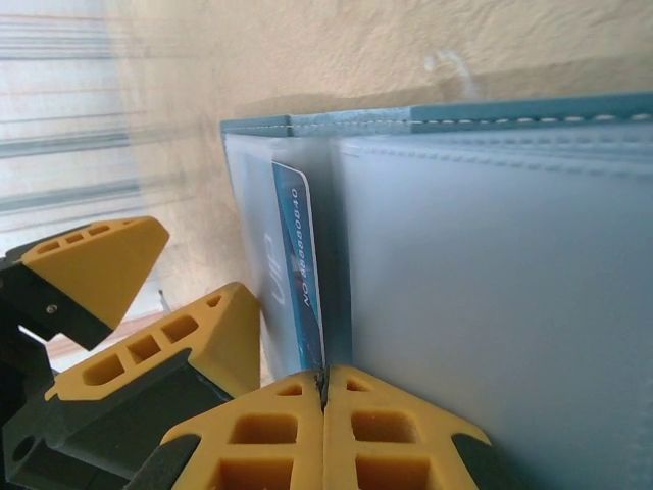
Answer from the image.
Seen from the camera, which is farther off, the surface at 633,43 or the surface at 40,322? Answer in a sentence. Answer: Of the two, the surface at 633,43 and the surface at 40,322, the farther is the surface at 40,322.
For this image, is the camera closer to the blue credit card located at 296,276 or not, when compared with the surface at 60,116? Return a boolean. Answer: True
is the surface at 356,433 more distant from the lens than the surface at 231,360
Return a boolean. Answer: False
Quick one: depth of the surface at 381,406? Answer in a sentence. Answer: The z-distance from the camera to the surface at 381,406 is 72 millimeters.
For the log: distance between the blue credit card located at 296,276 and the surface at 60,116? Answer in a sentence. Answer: Taking depth into account, the blue credit card located at 296,276 and the surface at 60,116 are 576 millimeters apart.
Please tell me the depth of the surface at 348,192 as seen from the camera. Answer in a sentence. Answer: The scene depth at the surface at 348,192 is 89 millimeters.
